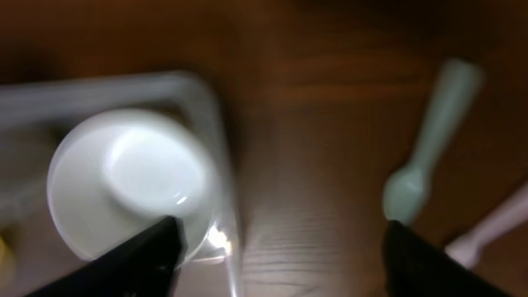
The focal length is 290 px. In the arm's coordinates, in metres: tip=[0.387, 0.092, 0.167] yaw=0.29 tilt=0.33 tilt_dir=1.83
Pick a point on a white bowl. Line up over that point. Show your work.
White bowl: at (132, 174)
Spot straight below the gripper: (278, 156)
Error right in the image ≈ -0.109 m
Error up in the image ≈ -0.005 m
Image right, in the arm's axes = (cos(yaw), sin(yaw)) = (cos(0.29), sin(0.29)) = (0.958, 0.286)
Image up, in the arm's axes = (-sin(yaw), cos(yaw)) = (-0.286, 0.958)
Move = error right × image right + error up × image up = -0.109 × (0.958, 0.286) + (-0.005) × (-0.286, 0.958) = (-0.103, -0.036) m
Goal = tip + move = (0.387, 0.092) + (-0.103, -0.036) = (0.284, 0.056) m
Length of the move = √((-0.103)² + (-0.036)²) = 0.109 m
Lined up already (within 0.02 m)? 0.109 ≥ 0.02, so no
